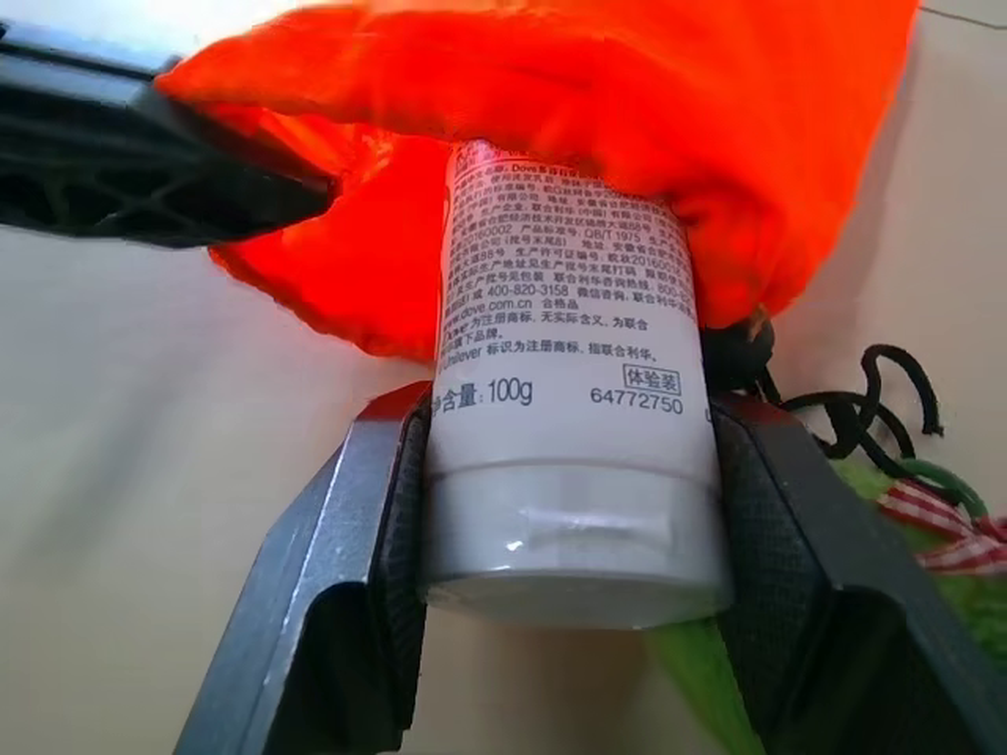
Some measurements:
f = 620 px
**Question:** Depth of the white tube from the viewer (m)? A rough figure will do. Return JSON.
**Answer:** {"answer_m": 0.08}

**Question:** I'm curious how wide the white tube is. I need it in m. A rough figure will do. Return JSON.
**Answer:** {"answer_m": 0.04}

**Question:** Sanity check: how long is the white tube really (m)? A rough figure will do. Return JSON.
**Answer:** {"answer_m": 0.06}

